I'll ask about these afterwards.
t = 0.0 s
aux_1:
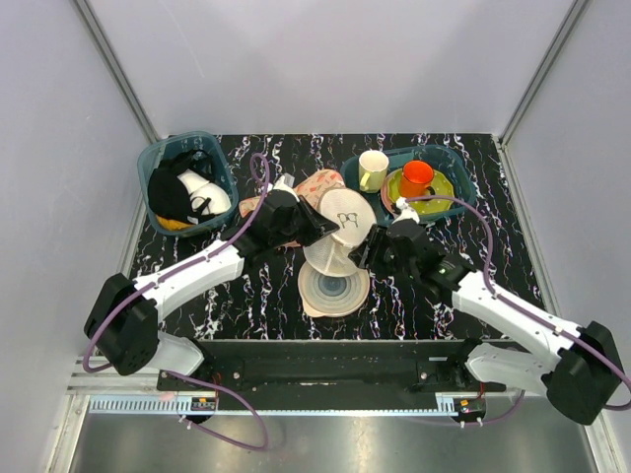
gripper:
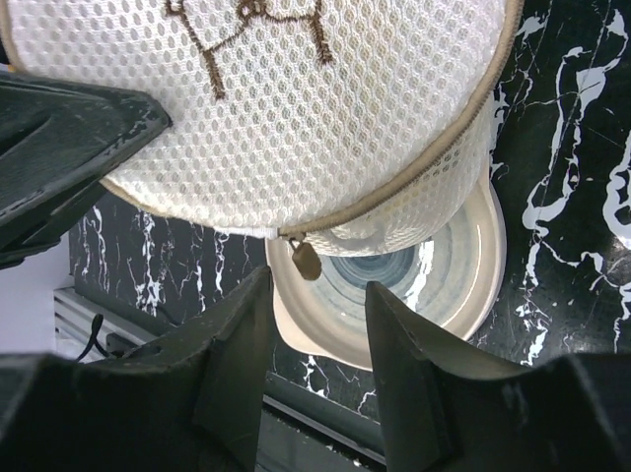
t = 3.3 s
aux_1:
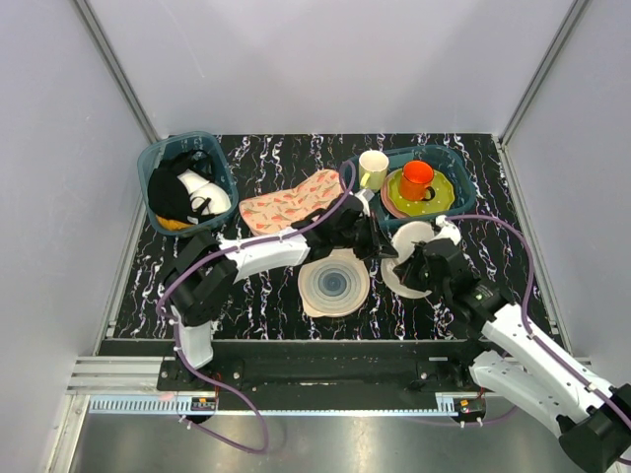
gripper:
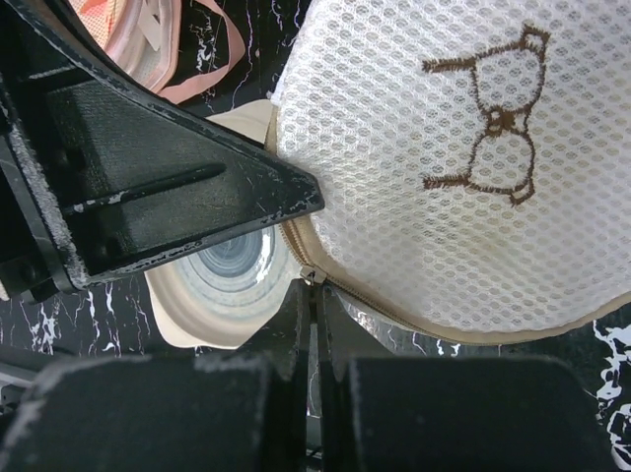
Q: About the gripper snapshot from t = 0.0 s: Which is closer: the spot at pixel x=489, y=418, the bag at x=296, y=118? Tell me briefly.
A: The spot at pixel x=489, y=418 is in front.
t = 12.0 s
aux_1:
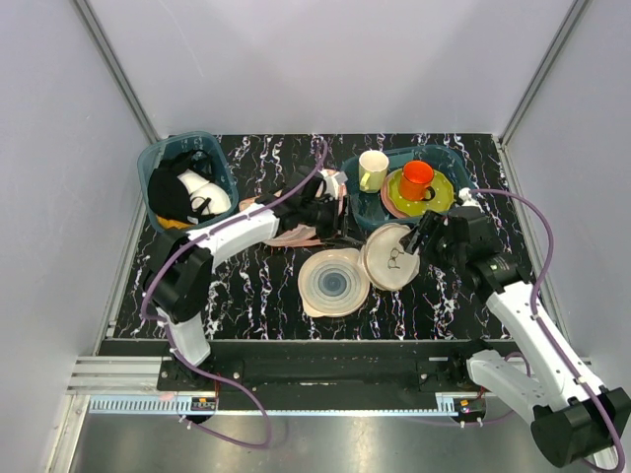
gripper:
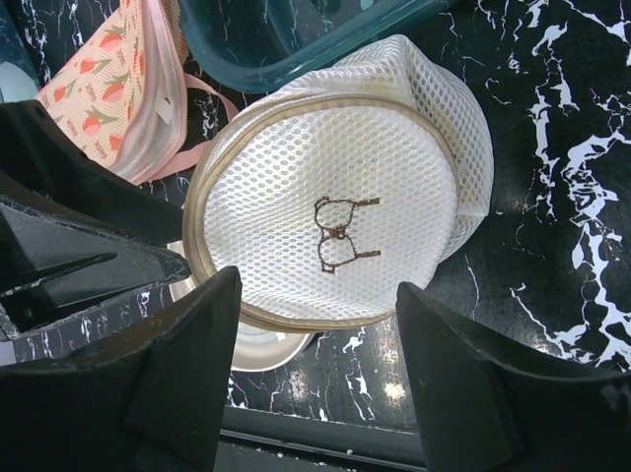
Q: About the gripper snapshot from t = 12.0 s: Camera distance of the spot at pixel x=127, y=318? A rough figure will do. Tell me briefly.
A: Depth: 50 cm.
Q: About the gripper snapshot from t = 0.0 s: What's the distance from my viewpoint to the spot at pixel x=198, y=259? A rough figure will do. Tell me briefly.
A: Depth: 43 cm.
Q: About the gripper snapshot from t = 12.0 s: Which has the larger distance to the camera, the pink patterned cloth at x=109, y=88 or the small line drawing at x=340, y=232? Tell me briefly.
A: I think the pink patterned cloth.
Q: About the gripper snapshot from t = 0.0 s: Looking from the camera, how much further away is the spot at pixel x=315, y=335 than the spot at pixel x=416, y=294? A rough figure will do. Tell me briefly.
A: Something like 4 cm.
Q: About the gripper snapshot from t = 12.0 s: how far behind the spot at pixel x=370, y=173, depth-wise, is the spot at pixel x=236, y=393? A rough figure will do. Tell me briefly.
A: Looks like 21 cm.
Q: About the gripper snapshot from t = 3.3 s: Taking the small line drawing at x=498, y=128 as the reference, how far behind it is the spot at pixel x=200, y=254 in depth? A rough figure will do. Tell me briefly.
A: It's 21 cm deeper.
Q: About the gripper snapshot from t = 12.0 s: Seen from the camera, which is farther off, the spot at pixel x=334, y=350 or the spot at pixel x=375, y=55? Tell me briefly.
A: I'd go with the spot at pixel x=334, y=350.
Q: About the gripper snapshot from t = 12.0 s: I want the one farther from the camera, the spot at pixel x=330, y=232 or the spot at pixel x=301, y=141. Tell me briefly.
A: The spot at pixel x=330, y=232 is the farther one.
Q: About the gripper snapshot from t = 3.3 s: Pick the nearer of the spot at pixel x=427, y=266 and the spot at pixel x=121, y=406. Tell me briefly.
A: Closer: the spot at pixel x=121, y=406
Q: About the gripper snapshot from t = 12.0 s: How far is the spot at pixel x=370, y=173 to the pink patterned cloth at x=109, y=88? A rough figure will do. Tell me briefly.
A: 35 cm
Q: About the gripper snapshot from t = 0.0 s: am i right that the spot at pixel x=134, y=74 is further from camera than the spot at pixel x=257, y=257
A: No
